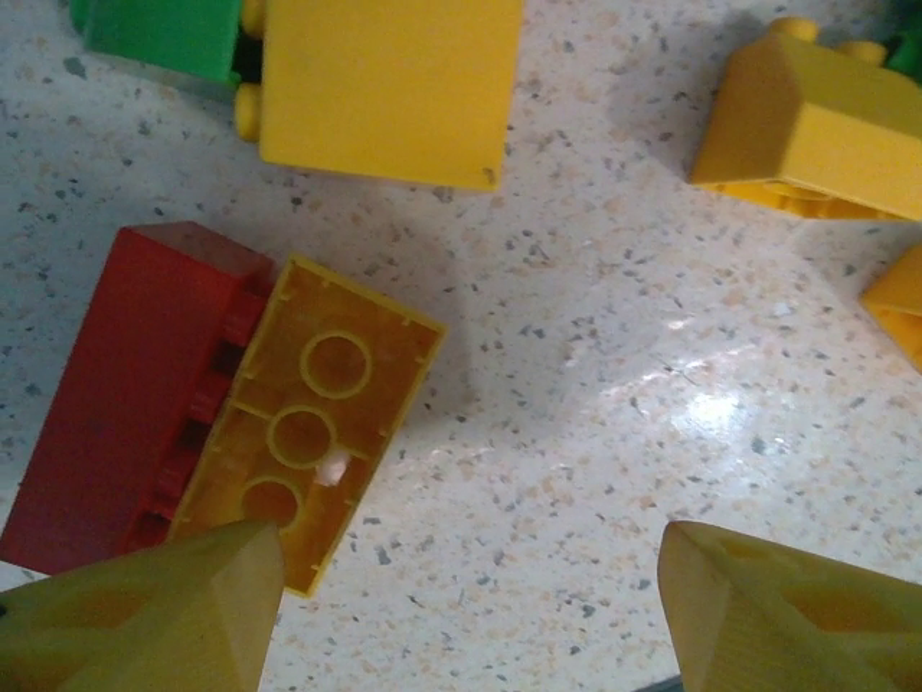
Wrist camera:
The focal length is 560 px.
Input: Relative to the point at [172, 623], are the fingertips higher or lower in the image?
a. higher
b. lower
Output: a
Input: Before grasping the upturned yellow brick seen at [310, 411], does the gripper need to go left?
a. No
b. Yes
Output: b
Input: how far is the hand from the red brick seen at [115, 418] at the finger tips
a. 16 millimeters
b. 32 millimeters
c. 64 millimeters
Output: c
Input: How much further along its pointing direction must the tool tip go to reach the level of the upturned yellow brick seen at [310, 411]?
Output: 16 millimeters.
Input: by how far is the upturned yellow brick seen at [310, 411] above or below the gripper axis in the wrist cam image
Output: Up 17 millimeters.
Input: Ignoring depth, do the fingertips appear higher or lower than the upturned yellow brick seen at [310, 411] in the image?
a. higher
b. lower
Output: b
